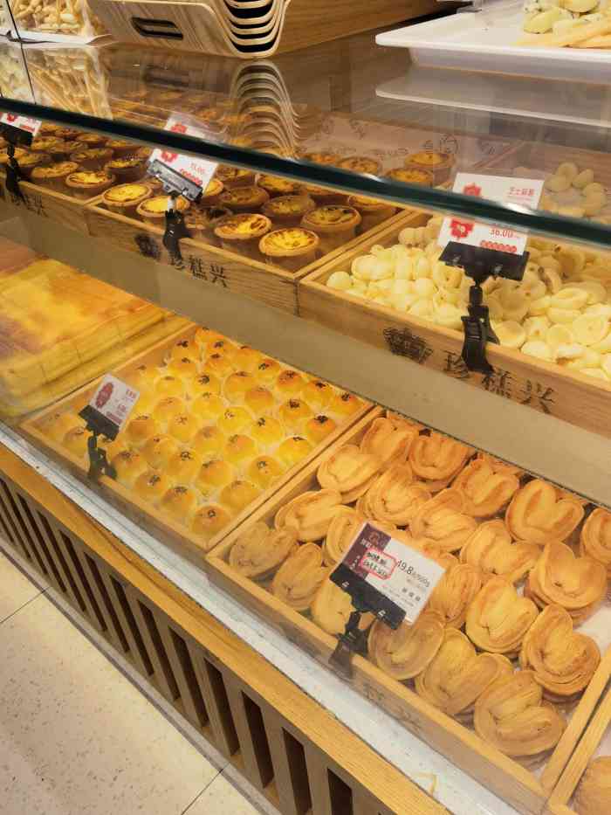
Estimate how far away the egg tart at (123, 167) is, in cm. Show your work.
Endpoints: (105, 170), (146, 164)
True size: about 6.6 cm
Apparent size = sqrt((146 - 105)^2 + (170 - 164)^2) = 41 px
Focal length: about 630 px
Depth = focal length * true size / apparent size = 630 * 6.6 / 41 = 101.4 cm
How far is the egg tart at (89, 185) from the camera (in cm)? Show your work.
Endpoints: (65, 186), (113, 179)
True size: about 7.5 cm
Apparent size = sqrt((113 - 65)^2 + (186 - 179)^2) = 49 px
Depth = focal length * true size / apparent size = 630 * 7.5 / 49 = 96.4 cm
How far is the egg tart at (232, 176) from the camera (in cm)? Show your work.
Endpoints: (214, 175), (255, 181)
True size: about 6.3 cm
Apparent size = sqrt((255 - 214)^2 + (181 - 175)^2) = 41 px
Depth = focal length * true size / apparent size = 630 * 6.3 / 41 = 96.8 cm
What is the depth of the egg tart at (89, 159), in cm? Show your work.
Endpoints: (72, 158), (112, 153)
True size: about 6.9 cm
Apparent size = sqrt((112 - 72)^2 + (158 - 153)^2) = 40 px
Depth = focal length * true size / apparent size = 630 * 6.9 / 40 = 108.7 cm
